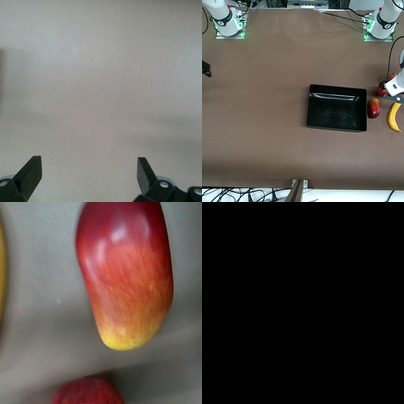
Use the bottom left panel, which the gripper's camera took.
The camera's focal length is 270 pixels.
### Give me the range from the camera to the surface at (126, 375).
24.4 centimetres

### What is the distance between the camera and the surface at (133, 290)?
18.0 centimetres

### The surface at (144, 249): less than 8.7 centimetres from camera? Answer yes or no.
no

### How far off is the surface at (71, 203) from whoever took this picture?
22.2 centimetres

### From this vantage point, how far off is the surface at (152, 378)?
24.5 centimetres

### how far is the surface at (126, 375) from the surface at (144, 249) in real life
12.1 centimetres

